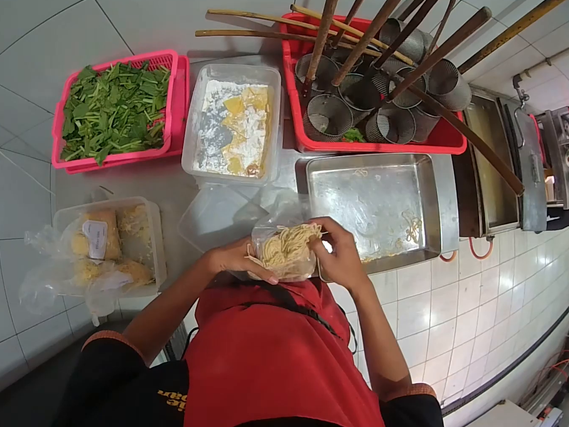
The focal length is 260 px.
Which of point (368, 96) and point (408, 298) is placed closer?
point (368, 96)

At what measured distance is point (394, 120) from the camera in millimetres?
619

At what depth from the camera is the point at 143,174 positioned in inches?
23.08

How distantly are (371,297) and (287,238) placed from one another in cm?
18.3

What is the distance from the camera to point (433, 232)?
60.8cm

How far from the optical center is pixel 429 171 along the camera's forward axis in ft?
1.980

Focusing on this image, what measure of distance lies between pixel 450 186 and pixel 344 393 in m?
0.689

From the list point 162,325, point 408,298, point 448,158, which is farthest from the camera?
point 408,298

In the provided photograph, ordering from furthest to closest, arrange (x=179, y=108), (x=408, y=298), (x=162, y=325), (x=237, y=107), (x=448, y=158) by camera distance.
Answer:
(x=408, y=298)
(x=448, y=158)
(x=179, y=108)
(x=237, y=107)
(x=162, y=325)

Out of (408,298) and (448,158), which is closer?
(448,158)

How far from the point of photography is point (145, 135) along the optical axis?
0.516 metres

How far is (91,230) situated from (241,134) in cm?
39.9

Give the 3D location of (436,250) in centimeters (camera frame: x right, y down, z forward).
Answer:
(41.0, 9.2, 60.3)

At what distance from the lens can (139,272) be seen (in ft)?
1.682

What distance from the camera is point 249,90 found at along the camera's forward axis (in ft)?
1.700

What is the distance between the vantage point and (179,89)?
56.4 cm

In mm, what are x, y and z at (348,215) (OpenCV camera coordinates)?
(157, 4, 624)

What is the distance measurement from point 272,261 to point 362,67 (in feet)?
1.620

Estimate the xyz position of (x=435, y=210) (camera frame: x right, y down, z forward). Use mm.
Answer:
(403, -12, 606)

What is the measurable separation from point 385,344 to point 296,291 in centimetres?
19.9

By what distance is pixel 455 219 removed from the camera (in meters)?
0.672

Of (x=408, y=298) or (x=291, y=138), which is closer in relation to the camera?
(x=291, y=138)

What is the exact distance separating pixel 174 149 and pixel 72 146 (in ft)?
0.947
